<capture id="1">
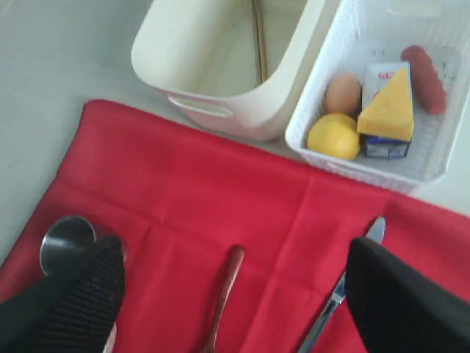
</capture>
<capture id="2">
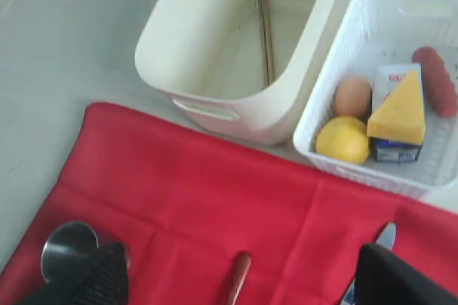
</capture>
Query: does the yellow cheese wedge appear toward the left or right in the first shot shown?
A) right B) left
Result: A) right
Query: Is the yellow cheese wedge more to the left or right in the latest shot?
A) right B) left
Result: A) right
